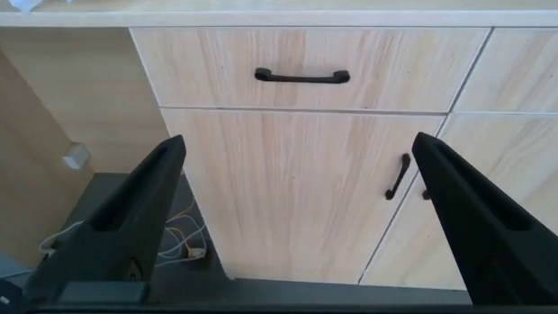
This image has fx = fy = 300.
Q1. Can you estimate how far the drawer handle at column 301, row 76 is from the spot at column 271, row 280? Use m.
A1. 0.923 m

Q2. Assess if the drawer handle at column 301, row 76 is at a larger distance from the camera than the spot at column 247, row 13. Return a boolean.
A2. True

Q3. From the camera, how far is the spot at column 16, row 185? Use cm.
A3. 107.7 cm

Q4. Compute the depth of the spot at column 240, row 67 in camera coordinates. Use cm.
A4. 39.6 cm

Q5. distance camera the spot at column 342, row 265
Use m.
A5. 0.978 m

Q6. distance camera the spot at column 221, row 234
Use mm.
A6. 820 mm

